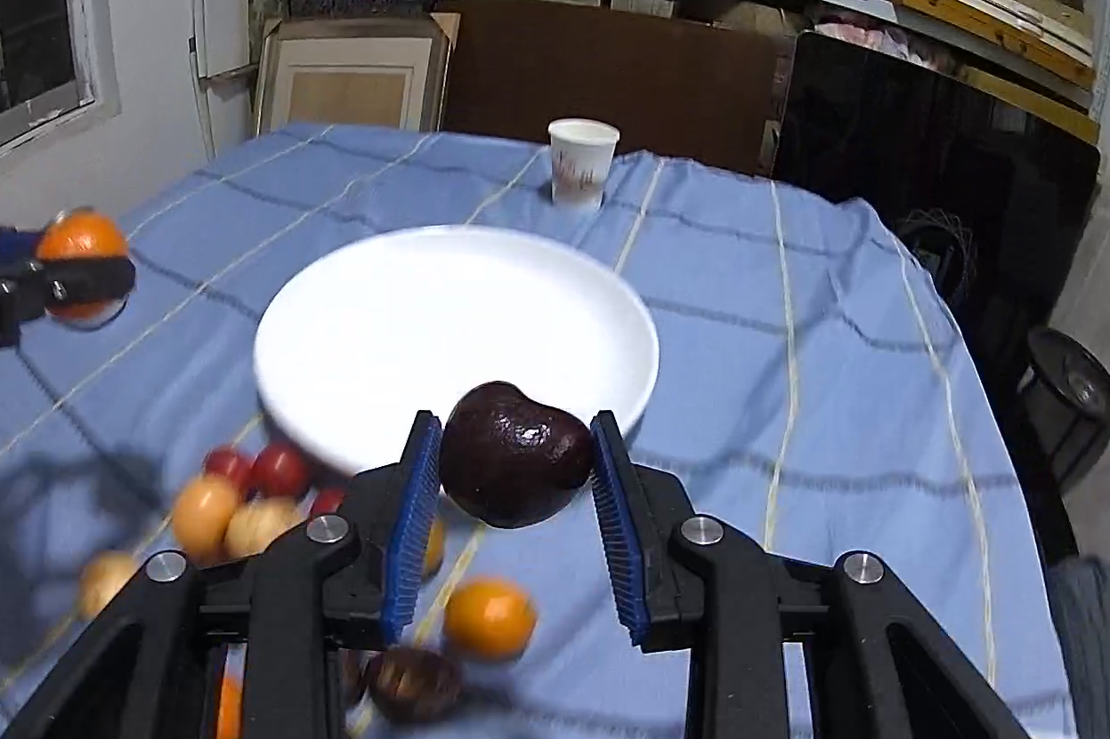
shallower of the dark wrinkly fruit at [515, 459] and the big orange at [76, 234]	The dark wrinkly fruit.
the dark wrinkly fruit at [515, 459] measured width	3.1 cm.
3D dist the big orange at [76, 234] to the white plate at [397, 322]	24.7 cm.
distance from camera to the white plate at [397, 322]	39.2 cm.
